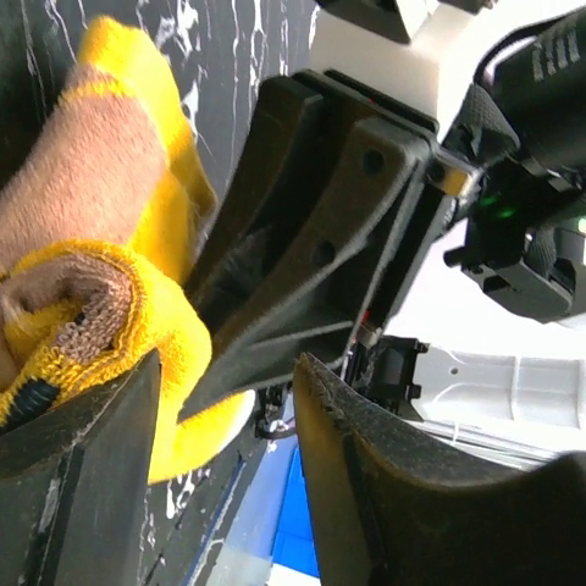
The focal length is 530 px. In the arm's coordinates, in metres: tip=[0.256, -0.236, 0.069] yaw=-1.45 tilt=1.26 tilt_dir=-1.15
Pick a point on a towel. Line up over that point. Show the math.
Towel: pixel (57, 299)
Going straight down, the gripper lands at: (52, 326)
Offset right in the image ≈ -0.024 m
Offset up in the image ≈ 0.030 m
Image right, in the arm's axes = (cos(yaw), sin(yaw)) = (cos(-1.45), sin(-1.45)) = (0.121, -0.993)
Image up, in the arm's axes = (-sin(yaw), cos(yaw)) = (0.993, 0.121)
Move = offset right × image right + offset up × image up = -0.024 × (0.121, -0.993) + 0.030 × (0.993, 0.121) = (0.027, 0.027) m
Goal = tip + move = (0.256, -0.236) + (0.027, 0.027) = (0.283, -0.209) m
Distance to move = √(0.027² + 0.027²) = 0.038 m
Already lined up (within 0.02 m)? 0.038 ≥ 0.02, so no
